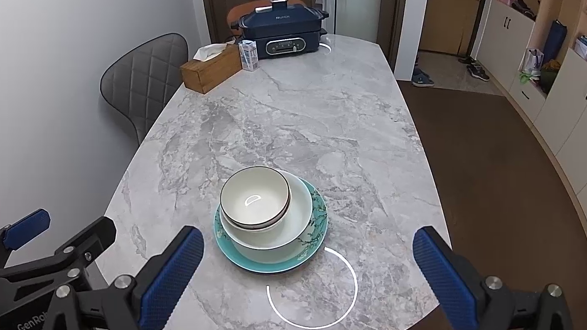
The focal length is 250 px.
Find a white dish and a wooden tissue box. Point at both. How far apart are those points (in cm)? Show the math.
White dish: at (256, 194), depth ≈ 40.6 cm
Wooden tissue box: at (201, 77), depth ≈ 77.0 cm
Offset in the image plane ≈ 41.9 cm
Depth offset = 77.0 - 40.6 = 36.4 cm
Straight-line distance = √(offset in the image plane² + depth offset²) = √(41.9² + 36.4²) = 55.5 cm
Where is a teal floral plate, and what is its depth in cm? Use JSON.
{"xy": [280, 259], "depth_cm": 39.2}
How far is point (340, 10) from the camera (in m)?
2.062
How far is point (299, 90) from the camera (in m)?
0.796
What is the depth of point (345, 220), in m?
0.477
